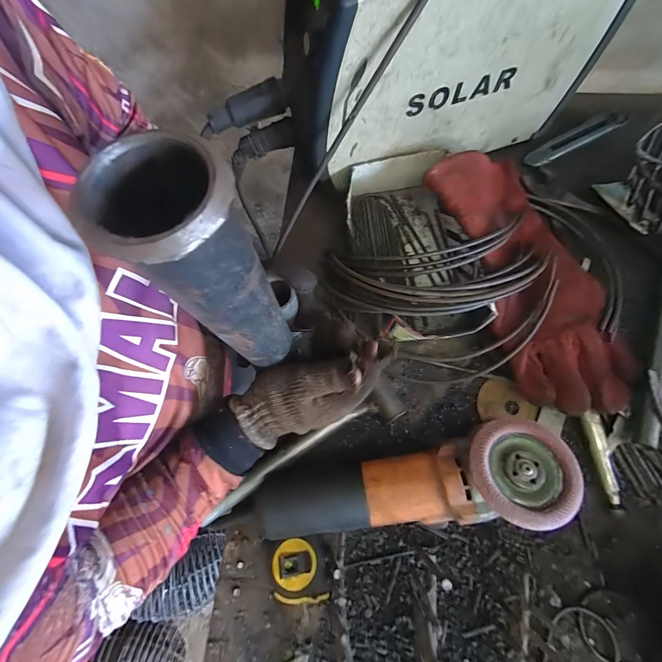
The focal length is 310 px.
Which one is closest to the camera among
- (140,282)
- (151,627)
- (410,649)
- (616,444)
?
(140,282)

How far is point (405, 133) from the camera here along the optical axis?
372 mm

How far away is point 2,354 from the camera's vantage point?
14.3 centimetres

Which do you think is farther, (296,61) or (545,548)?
(296,61)

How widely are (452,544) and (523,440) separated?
5.60 inches

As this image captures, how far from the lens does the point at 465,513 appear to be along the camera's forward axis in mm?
267

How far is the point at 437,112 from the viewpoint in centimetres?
35.9

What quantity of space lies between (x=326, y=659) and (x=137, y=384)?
31.5 cm

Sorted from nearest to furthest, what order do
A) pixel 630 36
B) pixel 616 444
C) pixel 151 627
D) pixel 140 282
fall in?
1. pixel 140 282
2. pixel 616 444
3. pixel 630 36
4. pixel 151 627

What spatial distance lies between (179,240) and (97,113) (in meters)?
0.285

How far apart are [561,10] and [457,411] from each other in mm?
410

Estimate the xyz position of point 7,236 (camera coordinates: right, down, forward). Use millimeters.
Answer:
(-146, -43, 139)

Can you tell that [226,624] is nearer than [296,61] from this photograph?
Yes

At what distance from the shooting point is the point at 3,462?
0.408 feet

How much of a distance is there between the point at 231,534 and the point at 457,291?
0.352 metres

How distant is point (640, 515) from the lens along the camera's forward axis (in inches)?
12.71

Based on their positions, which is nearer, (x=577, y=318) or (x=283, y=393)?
(x=283, y=393)

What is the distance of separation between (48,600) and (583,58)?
675 millimetres

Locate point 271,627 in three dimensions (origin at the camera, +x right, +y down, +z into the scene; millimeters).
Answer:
(-58, 293, 304)

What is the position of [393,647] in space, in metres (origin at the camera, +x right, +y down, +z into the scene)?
(0.059, 0.301, 0.294)

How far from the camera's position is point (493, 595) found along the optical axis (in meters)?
0.306

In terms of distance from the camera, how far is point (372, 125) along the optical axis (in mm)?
349

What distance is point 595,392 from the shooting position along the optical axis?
327 millimetres
